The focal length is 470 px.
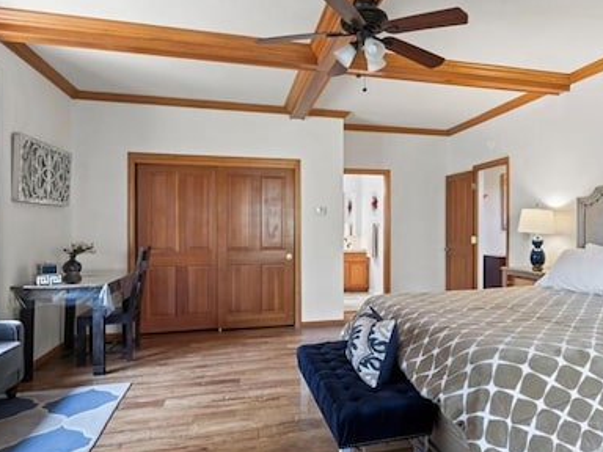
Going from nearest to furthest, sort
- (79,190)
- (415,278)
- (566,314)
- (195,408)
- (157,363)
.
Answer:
1. (566,314)
2. (195,408)
3. (157,363)
4. (79,190)
5. (415,278)

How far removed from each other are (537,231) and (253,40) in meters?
3.10

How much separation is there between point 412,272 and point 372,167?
65.7 inches

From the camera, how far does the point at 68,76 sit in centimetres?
491

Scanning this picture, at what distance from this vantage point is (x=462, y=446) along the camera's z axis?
5.91 feet

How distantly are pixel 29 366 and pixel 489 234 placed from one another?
5.35 meters

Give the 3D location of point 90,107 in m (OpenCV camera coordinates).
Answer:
(-2.21, -1.28, 5.51)

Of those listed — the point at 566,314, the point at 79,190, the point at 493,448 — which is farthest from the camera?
the point at 79,190

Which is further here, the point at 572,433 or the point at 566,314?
the point at 566,314

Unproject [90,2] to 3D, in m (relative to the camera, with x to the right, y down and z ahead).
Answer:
(-1.32, -1.43, 3.29)

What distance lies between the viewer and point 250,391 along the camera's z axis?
11.7ft

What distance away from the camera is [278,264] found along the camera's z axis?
228 inches

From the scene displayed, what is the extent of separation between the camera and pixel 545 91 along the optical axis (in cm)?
421

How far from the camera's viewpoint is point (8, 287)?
3.98 meters

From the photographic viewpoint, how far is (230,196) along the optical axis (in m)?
5.70

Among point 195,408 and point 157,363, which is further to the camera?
point 157,363

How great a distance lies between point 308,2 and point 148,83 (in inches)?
98.0

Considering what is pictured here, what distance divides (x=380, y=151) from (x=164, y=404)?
4449 millimetres

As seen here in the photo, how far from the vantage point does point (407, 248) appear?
6.76m

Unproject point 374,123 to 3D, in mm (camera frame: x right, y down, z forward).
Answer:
(1033, -1415, 6352)

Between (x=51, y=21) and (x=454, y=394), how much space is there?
356 centimetres

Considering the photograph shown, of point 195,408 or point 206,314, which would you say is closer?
point 195,408

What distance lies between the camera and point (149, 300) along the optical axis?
559 cm
